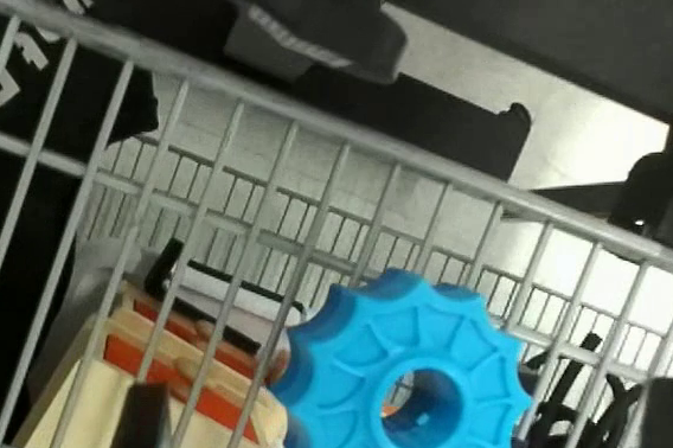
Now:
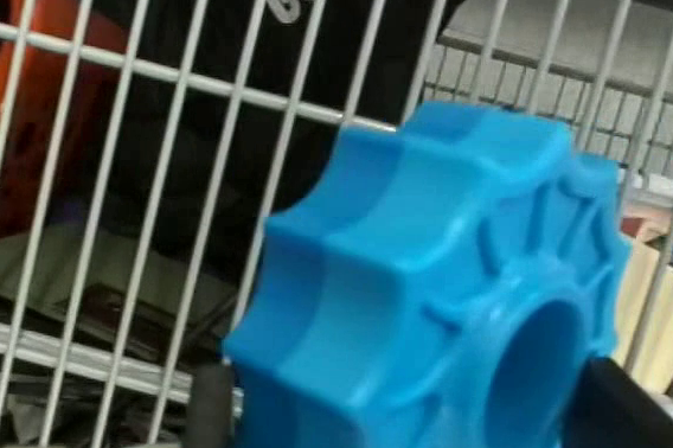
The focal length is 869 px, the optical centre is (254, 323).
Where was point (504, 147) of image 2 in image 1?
moved
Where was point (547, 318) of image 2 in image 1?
moved
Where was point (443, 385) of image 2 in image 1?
moved
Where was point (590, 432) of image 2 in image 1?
on the gripper
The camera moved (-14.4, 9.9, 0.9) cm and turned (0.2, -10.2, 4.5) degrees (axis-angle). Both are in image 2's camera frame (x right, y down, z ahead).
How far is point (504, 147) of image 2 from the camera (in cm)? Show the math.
In image 1: it moved, so can't triangulate
Depth ≈ 13.7 cm
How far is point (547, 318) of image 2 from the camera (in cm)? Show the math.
In image 1: it moved, so can't triangulate
Depth ≈ 15.3 cm
